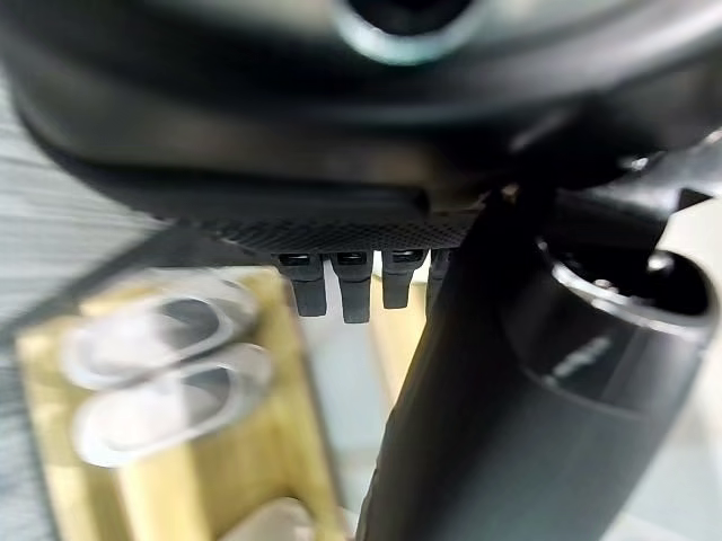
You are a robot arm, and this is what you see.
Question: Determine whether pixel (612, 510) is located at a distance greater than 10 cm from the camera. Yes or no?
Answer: No.

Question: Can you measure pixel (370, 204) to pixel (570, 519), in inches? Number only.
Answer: 2.8

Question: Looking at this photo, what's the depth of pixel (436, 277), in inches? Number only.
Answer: 5.3

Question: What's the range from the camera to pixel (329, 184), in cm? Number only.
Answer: 6.0

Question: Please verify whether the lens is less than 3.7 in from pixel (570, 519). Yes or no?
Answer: Yes.

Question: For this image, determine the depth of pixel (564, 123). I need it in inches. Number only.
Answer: 1.9

